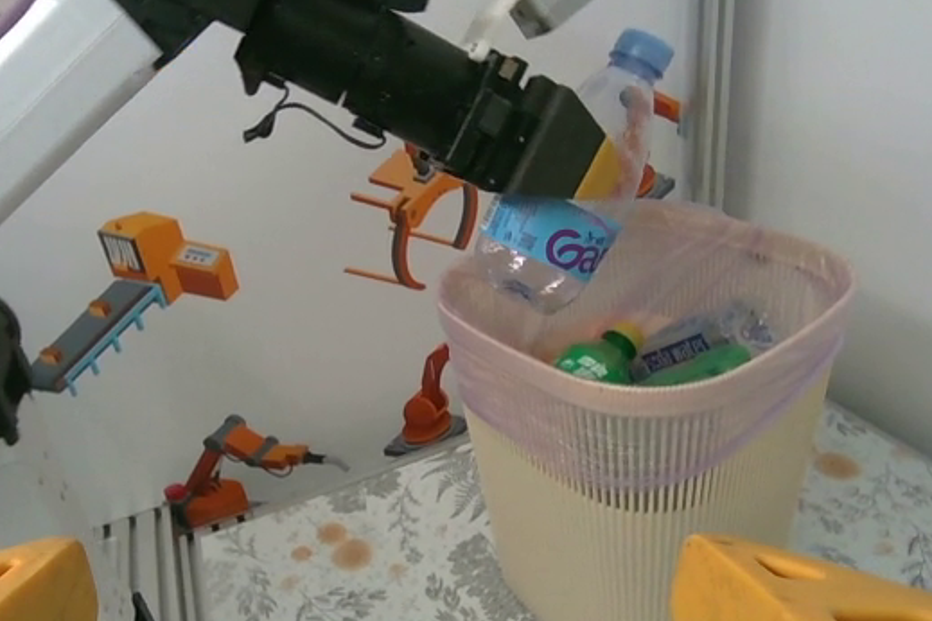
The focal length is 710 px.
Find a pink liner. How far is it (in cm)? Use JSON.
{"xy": [647, 424], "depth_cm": 40.4}
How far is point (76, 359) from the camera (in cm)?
73.5
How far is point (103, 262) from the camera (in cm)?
70.7
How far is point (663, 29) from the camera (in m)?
0.795
